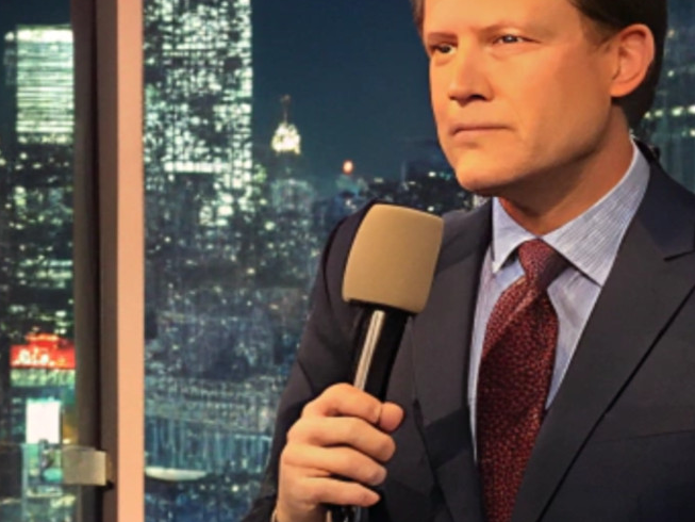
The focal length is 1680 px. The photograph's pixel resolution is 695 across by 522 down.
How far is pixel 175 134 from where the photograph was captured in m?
3.97

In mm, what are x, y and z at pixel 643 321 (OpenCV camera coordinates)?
(261, 53, 1526)

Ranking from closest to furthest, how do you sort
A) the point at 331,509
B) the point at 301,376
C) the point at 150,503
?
the point at 331,509
the point at 301,376
the point at 150,503

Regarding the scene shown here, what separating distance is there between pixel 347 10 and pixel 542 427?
108 inches

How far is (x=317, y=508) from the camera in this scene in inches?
54.8

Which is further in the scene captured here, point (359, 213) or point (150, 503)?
point (150, 503)

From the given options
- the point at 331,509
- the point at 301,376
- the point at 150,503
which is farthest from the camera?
the point at 150,503

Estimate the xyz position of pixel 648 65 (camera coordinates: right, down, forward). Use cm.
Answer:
(27, -18, 153)

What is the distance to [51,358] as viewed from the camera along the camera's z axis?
3.86 metres

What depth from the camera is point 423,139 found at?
13.7 feet

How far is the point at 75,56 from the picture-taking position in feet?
12.6

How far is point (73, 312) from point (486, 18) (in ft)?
8.35

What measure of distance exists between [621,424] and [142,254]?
2.44 m

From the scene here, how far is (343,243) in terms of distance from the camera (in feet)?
5.68

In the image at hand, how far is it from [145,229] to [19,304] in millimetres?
344

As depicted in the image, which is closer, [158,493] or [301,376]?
[301,376]

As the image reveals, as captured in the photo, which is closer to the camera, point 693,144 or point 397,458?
point 397,458

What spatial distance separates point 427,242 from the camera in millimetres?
1513

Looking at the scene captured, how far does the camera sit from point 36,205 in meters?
3.84

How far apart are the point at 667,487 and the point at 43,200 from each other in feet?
8.44

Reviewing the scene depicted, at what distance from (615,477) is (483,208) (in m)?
0.34

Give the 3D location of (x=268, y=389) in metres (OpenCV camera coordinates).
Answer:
(-0.19, 0.31, 4.02)

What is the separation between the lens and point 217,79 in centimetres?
401
